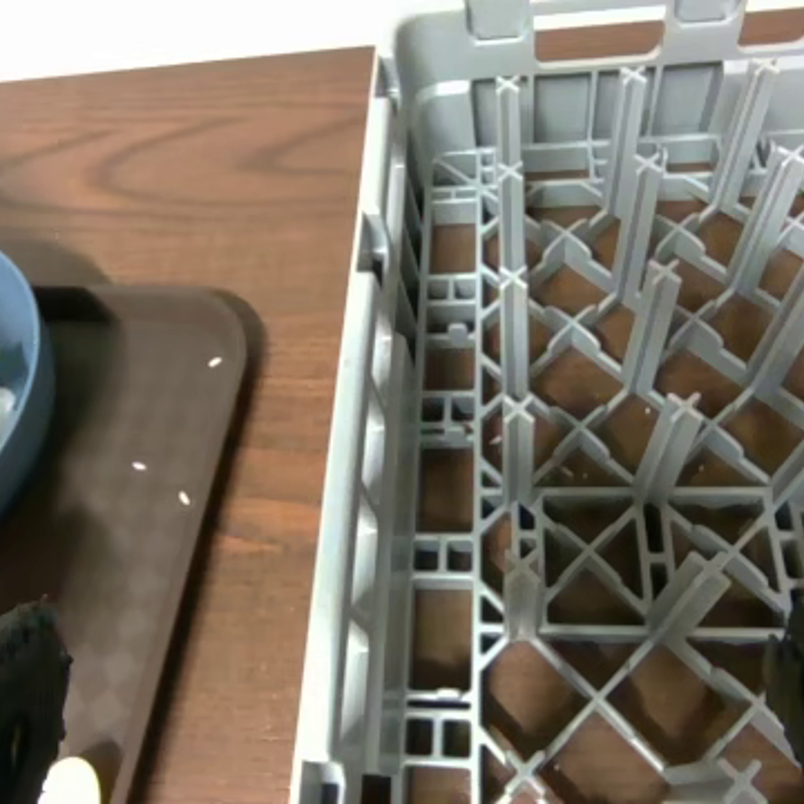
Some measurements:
- What lateral offset separates the rack seen at (398, 336) from the gripper's fingertips? Report lengths in cm. Format: JSON Use signs: + is right.
- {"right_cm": -0.5}
- Report the depth value at the rack seen at (398, 336). Report lengths in cm. Format: JSON
- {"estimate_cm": 29.7}
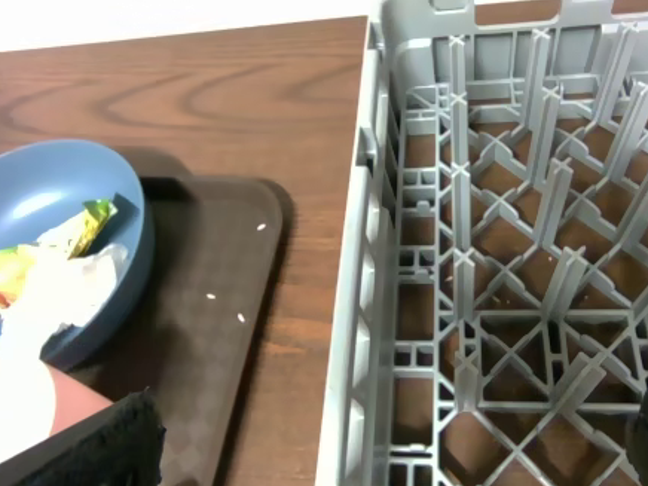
- What lateral offset separates the pink cup seen at (0, 415) from the gripper's fingertips? Report lengths in cm. Format: JSON Count right as positive.
- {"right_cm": -18.3}
- Report the depth value at the grey rack seen at (543, 214). Report lengths in cm. Format: JSON
- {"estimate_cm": 29.0}
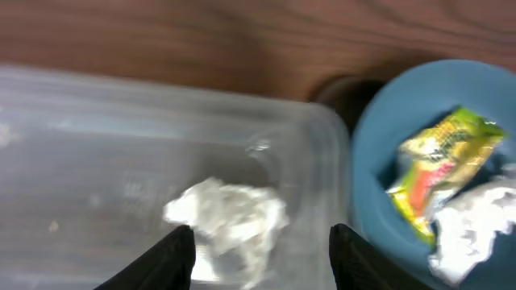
- What lateral offset separates the yellow-green wrapper seen at (439, 164) from the gripper's fingertips? Report lengths in cm. Format: JSON Positive means right.
- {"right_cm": 15.8}
- Report the depth value at the crumpled white tissue seen at (230, 217). Report lengths in cm. Format: JSON
- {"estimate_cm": 17.6}
